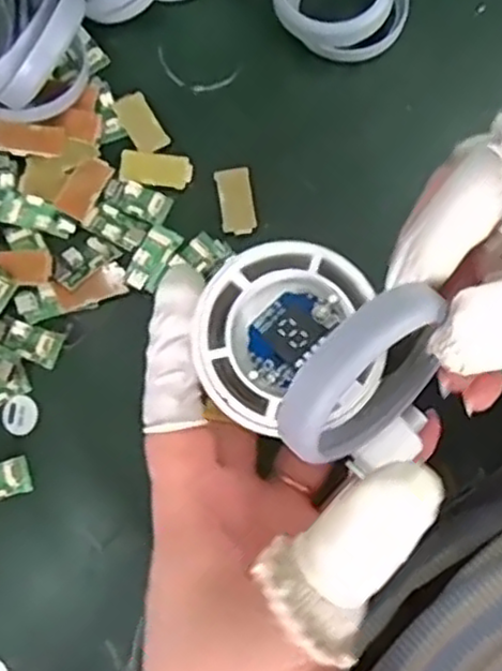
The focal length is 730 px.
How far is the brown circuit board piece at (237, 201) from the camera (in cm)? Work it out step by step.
Opposite edges: (230, 168), (242, 235)
Actual size ≈ 3.2 cm
Apparent size = sqrt((242 - 230)^2 + (235 - 168)^2) = 68 px
Depth = focal length * actual size / apparent size = 730 * 3.2 / 68 = 34.4 cm
